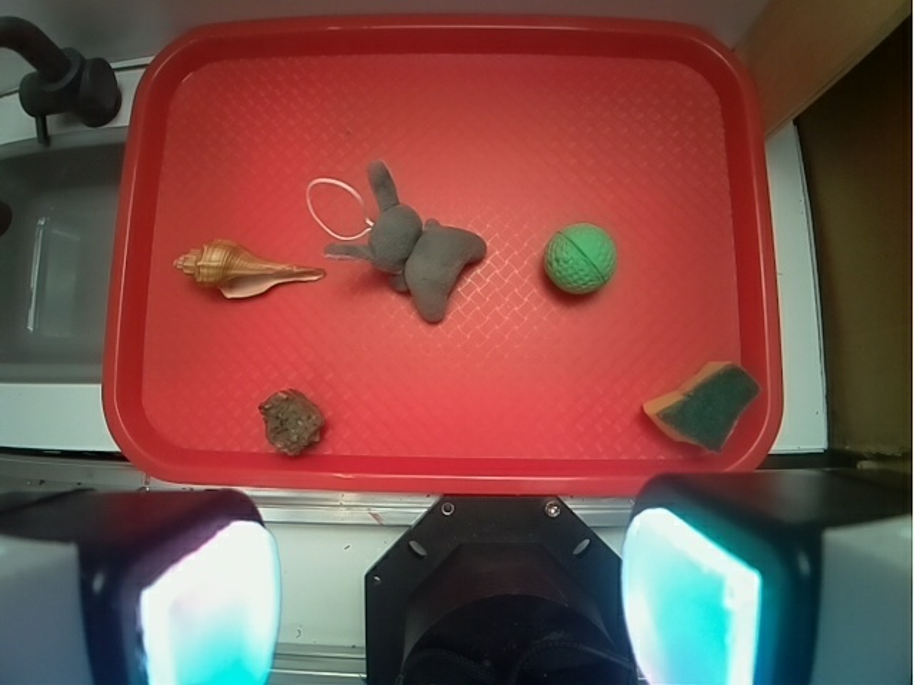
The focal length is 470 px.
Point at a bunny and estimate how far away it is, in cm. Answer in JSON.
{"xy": [413, 253], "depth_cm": 29.6}
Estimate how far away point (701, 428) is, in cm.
27.3
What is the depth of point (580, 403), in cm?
30.4
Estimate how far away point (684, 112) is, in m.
0.320
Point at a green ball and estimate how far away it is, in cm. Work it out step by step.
Location: (580, 259)
Opposite edges: (544, 259), (616, 259)
Size in the image = 616 - 544 = 72 px
Actual size ≈ 4.4 cm
Depth = focal length * actual size / size in the image = 470 * 4.4 / 72 = 28.7 cm
